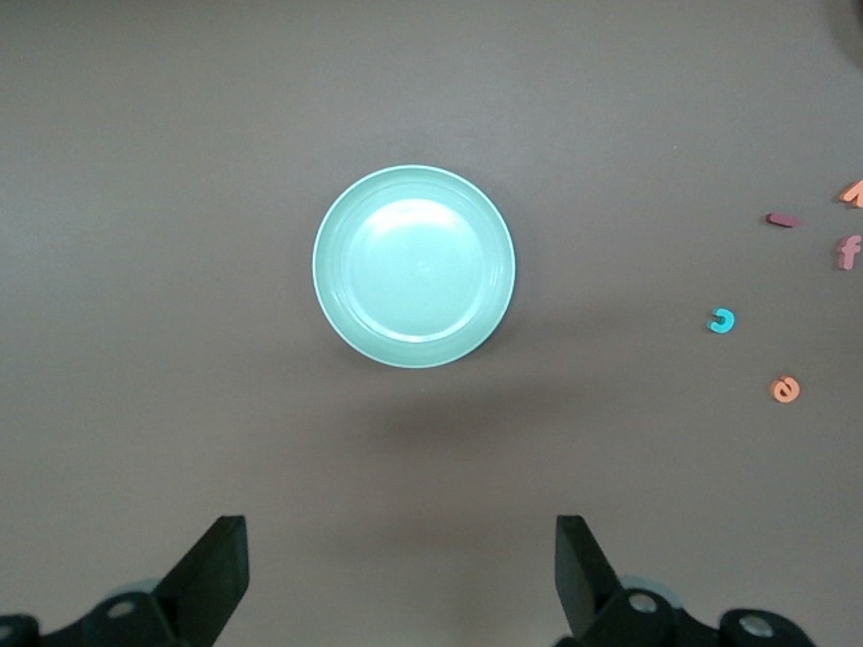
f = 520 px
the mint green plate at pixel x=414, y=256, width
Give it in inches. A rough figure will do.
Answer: Looks like 8 inches.
